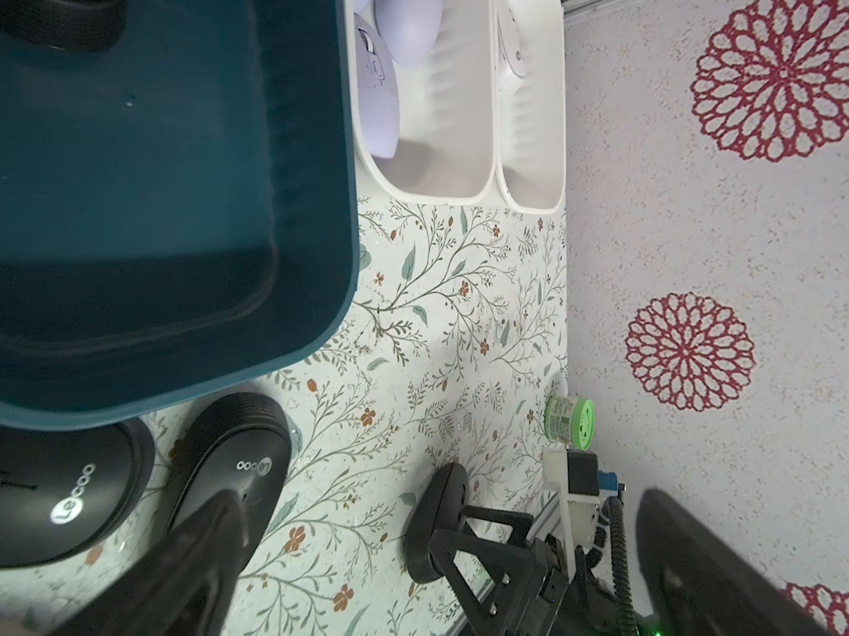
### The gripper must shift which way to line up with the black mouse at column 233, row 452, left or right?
Looks like left.

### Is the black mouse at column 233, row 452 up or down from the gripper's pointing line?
The gripper should go down.

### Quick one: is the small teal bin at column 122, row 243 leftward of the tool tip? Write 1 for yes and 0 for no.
1

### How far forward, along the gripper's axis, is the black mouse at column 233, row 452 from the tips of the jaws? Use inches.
Around 3.7in to go.

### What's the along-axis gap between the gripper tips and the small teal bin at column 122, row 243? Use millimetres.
About 119mm.

